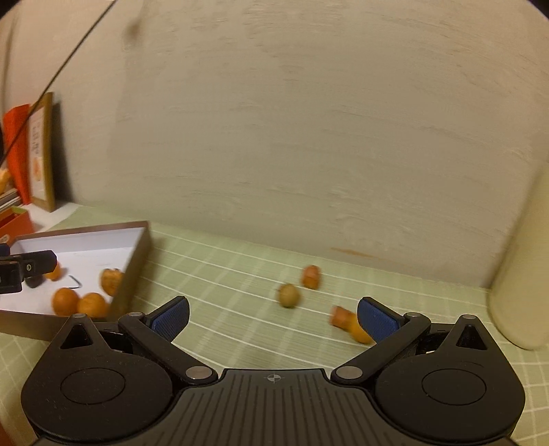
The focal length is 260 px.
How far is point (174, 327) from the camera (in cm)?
10.5
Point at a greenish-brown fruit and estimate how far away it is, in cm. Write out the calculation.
Location: (289, 294)
Edges: (289, 283), (289, 308)
Span in the image = 308 - 283 = 25 px
Physical span ≈ 2.8 cm
Depth = focal length × physical span / span in the image = 260 × 2.8 / 25 = 29.1 cm
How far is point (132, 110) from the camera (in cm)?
39.7
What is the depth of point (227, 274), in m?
0.34
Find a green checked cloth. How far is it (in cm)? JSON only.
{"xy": [223, 274], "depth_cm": 33.7}
